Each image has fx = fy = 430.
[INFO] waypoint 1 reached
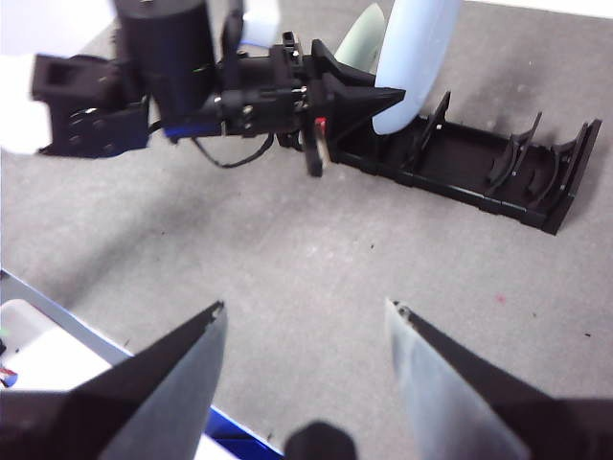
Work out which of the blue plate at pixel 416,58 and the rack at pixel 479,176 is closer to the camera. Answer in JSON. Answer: {"value": "blue plate"}
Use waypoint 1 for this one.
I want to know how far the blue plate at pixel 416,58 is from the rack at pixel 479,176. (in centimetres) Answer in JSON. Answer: {"value_cm": 24.7}
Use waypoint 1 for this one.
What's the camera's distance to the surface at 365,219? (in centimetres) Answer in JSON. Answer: {"value_cm": 57.4}
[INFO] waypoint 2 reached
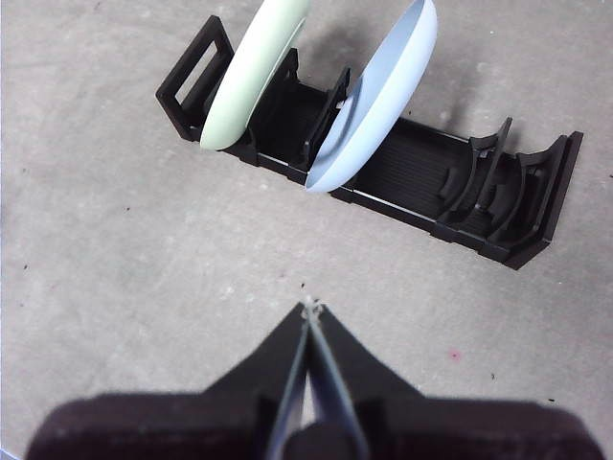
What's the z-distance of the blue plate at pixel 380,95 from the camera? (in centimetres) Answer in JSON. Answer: {"value_cm": 30.5}
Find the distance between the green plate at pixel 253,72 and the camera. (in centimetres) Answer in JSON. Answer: {"value_cm": 35.2}
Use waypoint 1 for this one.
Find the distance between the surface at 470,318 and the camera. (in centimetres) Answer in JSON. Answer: {"value_cm": 48.2}
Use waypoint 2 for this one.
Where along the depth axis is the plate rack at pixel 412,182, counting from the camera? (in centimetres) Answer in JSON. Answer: {"value_cm": 46.7}
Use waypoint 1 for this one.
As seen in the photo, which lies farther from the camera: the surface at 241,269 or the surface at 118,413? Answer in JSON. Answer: {"value": "surface at 241,269"}
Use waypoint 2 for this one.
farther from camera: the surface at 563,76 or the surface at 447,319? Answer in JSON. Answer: {"value": "surface at 563,76"}
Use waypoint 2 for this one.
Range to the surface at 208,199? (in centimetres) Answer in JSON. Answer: {"value_cm": 48.2}
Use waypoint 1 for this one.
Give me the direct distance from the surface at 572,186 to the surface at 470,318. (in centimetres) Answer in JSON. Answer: {"value_cm": 17.6}
